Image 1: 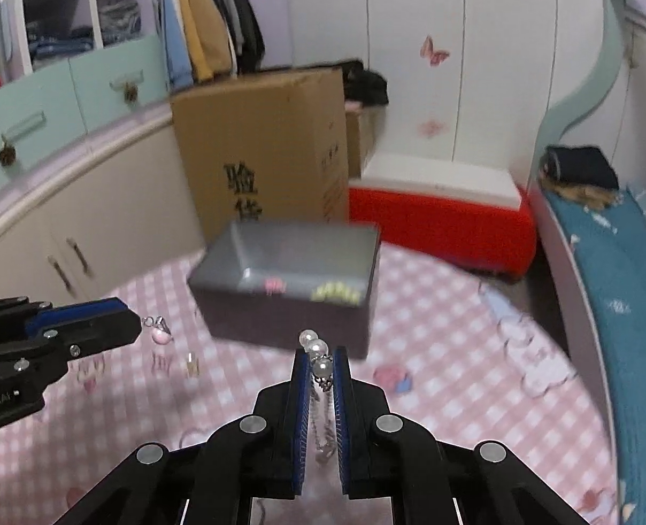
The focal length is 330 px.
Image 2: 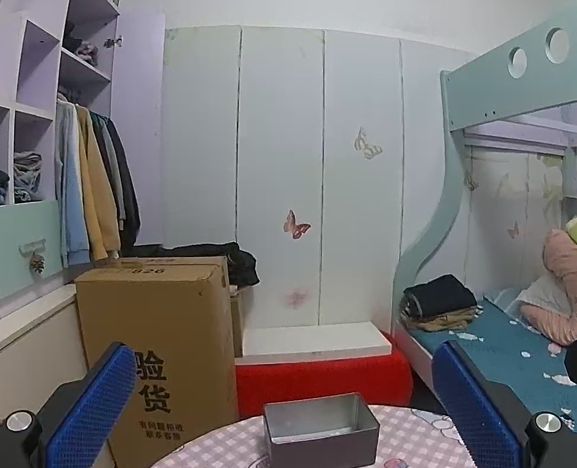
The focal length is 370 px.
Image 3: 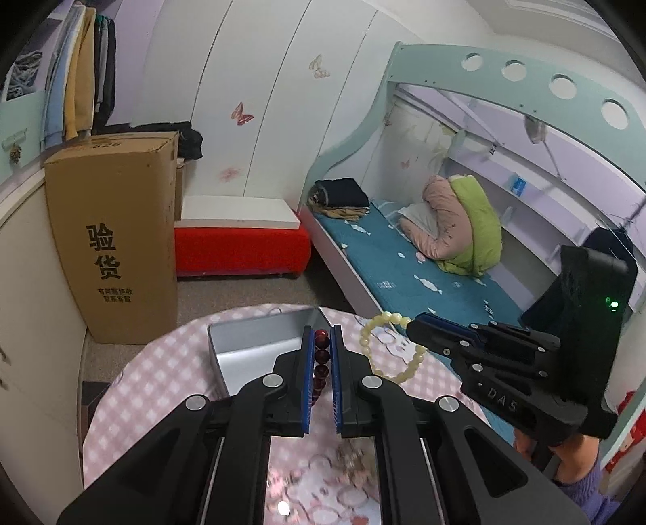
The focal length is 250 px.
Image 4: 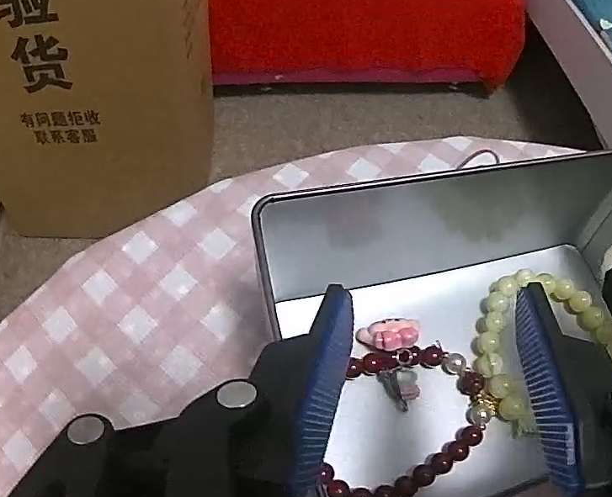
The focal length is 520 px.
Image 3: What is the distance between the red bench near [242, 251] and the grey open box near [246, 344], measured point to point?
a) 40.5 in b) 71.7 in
a
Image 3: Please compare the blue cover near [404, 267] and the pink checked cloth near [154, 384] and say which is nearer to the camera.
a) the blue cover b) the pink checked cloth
b
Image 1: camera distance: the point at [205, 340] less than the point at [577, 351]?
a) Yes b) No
a
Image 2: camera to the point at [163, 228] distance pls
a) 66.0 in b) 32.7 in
a
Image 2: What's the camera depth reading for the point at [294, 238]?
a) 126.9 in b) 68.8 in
b
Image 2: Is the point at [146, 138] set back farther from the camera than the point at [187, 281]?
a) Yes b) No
a
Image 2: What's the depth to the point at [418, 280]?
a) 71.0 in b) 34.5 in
a
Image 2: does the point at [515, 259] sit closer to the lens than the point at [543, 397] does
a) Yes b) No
b
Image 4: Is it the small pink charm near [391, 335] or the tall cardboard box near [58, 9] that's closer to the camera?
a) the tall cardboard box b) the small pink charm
b
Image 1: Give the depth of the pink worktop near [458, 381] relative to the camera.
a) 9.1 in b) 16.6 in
a
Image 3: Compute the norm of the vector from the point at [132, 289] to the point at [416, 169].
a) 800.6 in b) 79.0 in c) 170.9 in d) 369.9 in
b
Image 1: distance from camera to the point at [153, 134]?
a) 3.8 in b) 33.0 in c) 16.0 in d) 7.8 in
b
